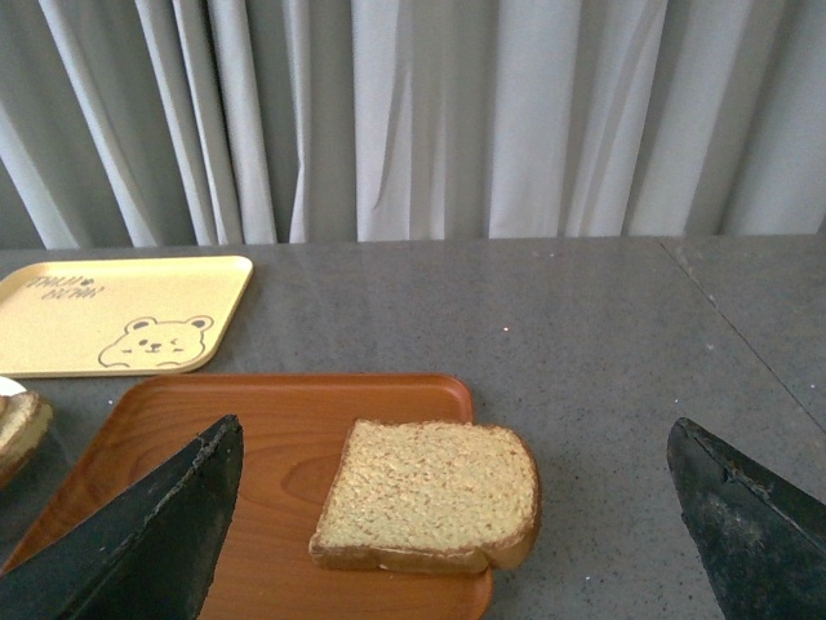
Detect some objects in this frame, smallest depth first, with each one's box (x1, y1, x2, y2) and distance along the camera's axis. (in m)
1. bread slice: [310, 420, 541, 574]; 0.340 m
2. bread slice: [0, 391, 53, 488]; 0.359 m
3. brown tray: [5, 375, 493, 620]; 0.426 m
4. white plate: [0, 376, 27, 397]; 0.436 m
5. white curtain: [0, 0, 826, 248]; 0.645 m

